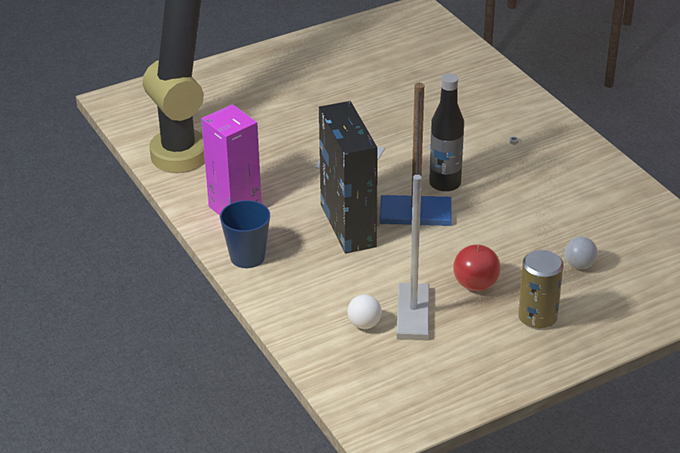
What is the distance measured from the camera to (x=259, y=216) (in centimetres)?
256.1

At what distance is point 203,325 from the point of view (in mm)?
3629

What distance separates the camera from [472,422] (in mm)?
2264

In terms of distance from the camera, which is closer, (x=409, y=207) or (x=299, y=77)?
(x=409, y=207)

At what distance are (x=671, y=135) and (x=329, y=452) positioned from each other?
157.3 cm

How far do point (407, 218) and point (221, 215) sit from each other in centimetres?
34.6

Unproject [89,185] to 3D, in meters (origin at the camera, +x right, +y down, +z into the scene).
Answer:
(-0.698, -0.116, 4.087)

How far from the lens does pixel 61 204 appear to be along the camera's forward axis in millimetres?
4017

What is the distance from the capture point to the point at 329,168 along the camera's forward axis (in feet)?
8.432

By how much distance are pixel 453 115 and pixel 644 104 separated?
188.8 cm

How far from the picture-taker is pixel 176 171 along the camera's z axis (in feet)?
9.096

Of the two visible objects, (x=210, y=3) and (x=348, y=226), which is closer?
(x=348, y=226)

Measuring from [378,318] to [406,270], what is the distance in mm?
167

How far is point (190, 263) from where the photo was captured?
3816 mm

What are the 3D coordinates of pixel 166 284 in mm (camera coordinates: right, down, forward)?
(-445, 148, 3753)

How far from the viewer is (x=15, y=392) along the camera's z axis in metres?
3.452

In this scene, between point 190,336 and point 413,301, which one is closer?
point 413,301
